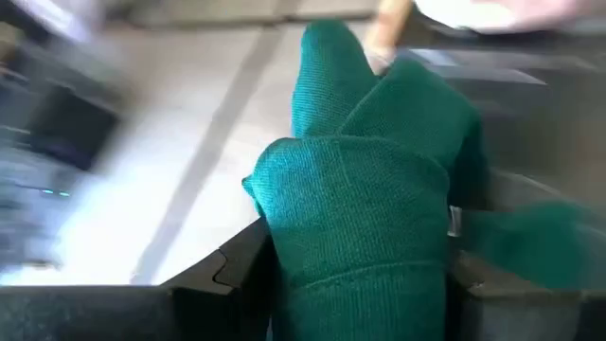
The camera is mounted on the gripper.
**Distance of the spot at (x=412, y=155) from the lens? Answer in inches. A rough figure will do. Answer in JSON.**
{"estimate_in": 3}

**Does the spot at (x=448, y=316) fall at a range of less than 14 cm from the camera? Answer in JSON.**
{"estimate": true}

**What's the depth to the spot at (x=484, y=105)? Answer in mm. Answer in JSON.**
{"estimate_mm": 247}

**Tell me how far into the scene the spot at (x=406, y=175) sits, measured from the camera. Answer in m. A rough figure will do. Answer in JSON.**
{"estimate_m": 0.08}

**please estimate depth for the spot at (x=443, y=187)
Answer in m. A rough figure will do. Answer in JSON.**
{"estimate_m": 0.08}

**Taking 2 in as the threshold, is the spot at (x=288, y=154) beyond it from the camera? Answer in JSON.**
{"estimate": true}

